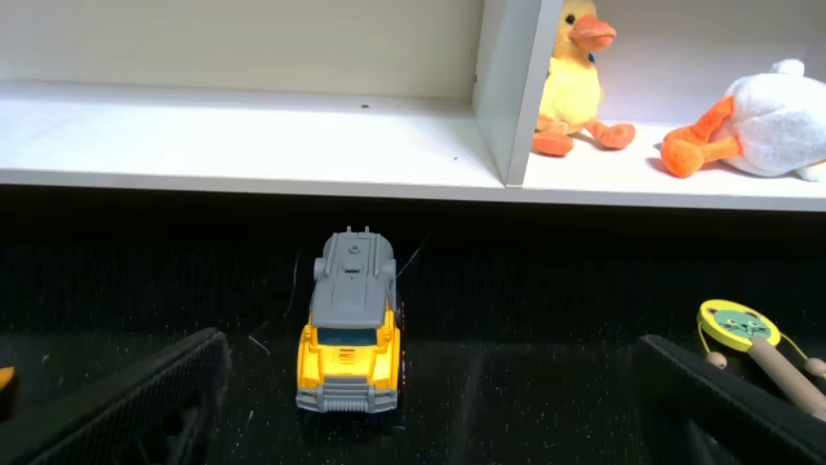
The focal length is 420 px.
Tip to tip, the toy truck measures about 4 inches.
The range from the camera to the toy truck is 9 inches.
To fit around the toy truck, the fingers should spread 2 inches.
